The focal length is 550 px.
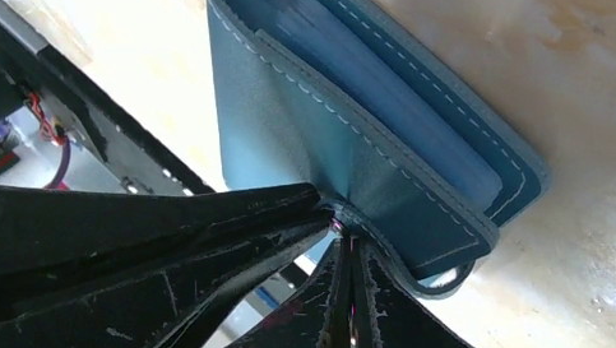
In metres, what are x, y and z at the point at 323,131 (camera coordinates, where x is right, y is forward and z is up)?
(0.003, 0.112, 0.008)

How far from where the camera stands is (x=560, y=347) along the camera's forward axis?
13.8 centimetres

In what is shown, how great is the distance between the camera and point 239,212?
0.398 feet

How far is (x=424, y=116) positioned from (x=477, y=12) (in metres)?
0.023

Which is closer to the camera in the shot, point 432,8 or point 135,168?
point 432,8

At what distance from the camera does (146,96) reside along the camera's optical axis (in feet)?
0.866

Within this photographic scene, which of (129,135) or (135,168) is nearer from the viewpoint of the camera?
(129,135)

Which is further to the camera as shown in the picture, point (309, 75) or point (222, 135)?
point (222, 135)

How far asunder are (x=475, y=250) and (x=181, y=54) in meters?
0.129

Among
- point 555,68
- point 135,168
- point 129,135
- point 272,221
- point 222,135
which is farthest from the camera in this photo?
point 135,168

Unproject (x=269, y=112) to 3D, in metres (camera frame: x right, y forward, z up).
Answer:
(-0.008, 0.124, 0.014)

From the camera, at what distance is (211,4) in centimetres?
10.4

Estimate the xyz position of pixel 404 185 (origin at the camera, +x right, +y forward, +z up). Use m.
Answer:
(0.019, 0.105, -0.002)

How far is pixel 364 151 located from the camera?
4.16 inches

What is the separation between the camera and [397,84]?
0.102 meters

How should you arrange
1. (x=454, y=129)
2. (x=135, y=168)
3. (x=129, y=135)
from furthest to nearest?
(x=135, y=168) → (x=129, y=135) → (x=454, y=129)

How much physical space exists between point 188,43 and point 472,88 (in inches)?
4.43

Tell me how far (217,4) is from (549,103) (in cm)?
6.1

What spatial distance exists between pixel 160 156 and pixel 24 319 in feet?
0.865

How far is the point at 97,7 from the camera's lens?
8.91 inches

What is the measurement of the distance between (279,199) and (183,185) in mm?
218

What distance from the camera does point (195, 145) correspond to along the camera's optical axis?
0.260 m

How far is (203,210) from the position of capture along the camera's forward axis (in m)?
0.115
